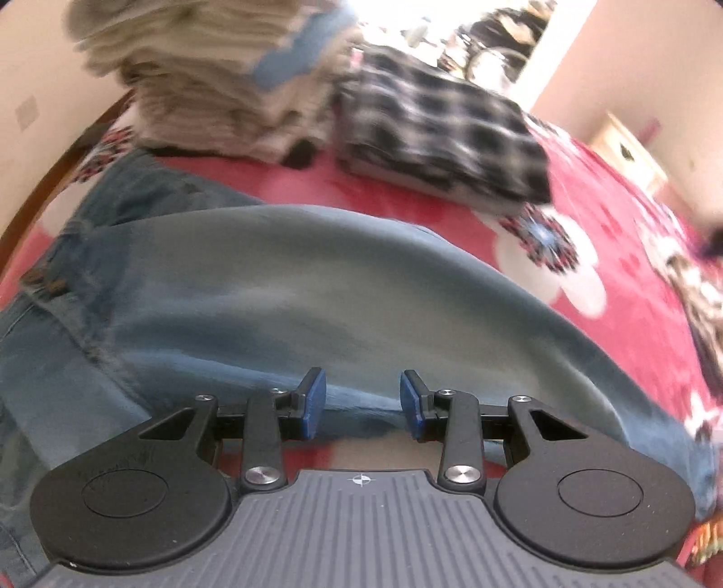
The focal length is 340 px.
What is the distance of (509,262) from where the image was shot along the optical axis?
337mm

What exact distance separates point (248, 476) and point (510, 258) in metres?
0.344

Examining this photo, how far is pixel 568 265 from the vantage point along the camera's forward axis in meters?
0.373

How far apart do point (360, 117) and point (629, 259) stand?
0.512 meters

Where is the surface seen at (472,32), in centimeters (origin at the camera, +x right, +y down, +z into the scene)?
(66.1, -159.0, 151.2)

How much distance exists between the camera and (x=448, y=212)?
0.352 m

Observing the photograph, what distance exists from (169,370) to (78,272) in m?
0.125

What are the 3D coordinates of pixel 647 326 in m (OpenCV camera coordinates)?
(0.425, 0.044, 0.376)

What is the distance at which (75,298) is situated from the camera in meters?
0.174

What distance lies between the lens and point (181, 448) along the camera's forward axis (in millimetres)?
65

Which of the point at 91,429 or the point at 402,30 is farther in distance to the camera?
the point at 402,30

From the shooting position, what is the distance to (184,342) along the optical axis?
0.547 feet

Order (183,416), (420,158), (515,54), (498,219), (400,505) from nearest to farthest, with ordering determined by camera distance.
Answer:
(400,505), (183,416), (420,158), (498,219), (515,54)

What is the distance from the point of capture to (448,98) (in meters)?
0.377

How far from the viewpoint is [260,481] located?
60 mm

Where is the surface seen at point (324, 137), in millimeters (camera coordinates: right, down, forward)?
(-43, -176, 346)

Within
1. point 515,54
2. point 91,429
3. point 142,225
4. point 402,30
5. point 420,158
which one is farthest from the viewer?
point 402,30

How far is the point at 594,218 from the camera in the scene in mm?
490

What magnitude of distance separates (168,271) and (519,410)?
7.71 inches

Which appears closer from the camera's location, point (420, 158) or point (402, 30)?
point (420, 158)

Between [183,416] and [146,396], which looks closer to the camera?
[183,416]

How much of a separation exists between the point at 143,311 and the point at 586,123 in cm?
198.4

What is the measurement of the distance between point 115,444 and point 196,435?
0.022 metres
